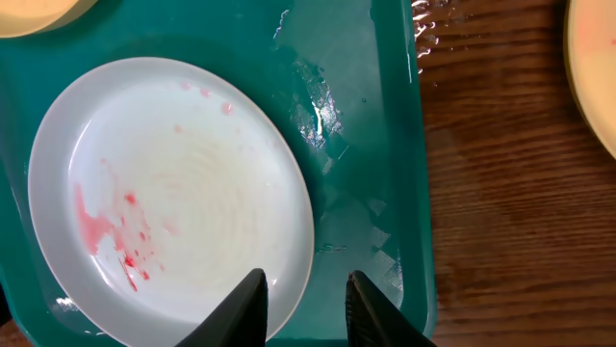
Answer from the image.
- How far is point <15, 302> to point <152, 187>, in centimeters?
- 14.9 cm
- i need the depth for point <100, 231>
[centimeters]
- 21.3 cm
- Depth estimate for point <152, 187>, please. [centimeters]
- 19.8 cm
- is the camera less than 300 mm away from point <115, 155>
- Yes
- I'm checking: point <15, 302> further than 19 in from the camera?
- No
